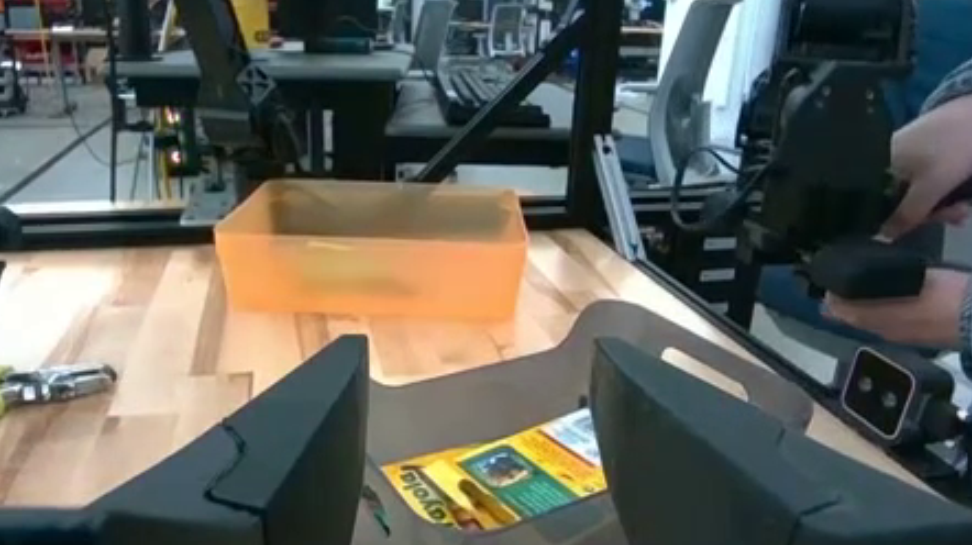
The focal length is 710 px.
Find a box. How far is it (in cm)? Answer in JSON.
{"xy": [344, 247], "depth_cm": 55.9}
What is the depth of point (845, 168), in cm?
34.8
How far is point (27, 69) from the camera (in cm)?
421.5
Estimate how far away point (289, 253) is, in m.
0.563
